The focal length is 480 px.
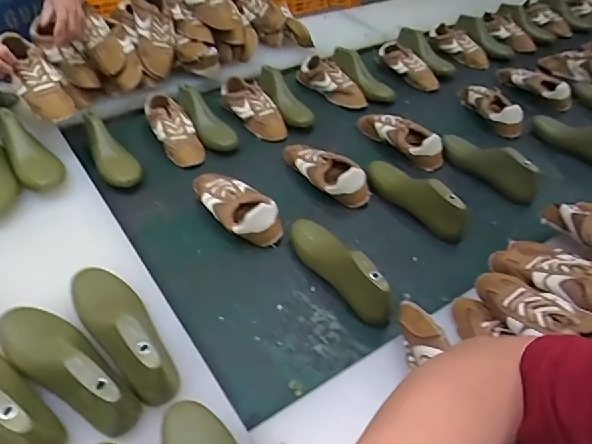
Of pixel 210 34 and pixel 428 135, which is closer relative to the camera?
pixel 428 135

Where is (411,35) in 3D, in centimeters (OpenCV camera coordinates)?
(36.1, -58.5, 149.5)

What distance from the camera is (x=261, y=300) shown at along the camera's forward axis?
0.784 m

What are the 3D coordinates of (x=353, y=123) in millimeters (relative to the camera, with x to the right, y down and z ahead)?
(146, -253, 1218)

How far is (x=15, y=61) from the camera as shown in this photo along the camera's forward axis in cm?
90.7

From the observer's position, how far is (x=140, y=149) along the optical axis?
108.7 cm

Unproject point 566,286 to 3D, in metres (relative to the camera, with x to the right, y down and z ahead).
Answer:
(0.370, 0.088, 0.651)

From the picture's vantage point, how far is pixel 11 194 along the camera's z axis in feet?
2.793

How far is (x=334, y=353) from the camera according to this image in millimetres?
712

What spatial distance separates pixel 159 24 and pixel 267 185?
51.2 cm

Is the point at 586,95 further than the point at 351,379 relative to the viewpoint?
Yes

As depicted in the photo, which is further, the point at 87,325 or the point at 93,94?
the point at 93,94

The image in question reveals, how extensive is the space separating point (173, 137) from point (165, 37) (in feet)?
0.998

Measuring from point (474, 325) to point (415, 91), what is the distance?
0.938m

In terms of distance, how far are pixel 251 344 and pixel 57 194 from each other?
0.470 metres

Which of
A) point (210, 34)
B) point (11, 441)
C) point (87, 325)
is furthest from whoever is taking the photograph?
point (210, 34)

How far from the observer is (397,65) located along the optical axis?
1.470 meters

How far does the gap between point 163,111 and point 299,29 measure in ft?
1.745

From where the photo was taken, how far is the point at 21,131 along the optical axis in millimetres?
910

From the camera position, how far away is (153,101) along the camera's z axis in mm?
1121

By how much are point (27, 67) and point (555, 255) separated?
3.269 feet

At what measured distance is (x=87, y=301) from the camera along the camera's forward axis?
0.657 meters

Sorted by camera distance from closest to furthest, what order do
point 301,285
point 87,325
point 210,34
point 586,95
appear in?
point 87,325, point 301,285, point 210,34, point 586,95
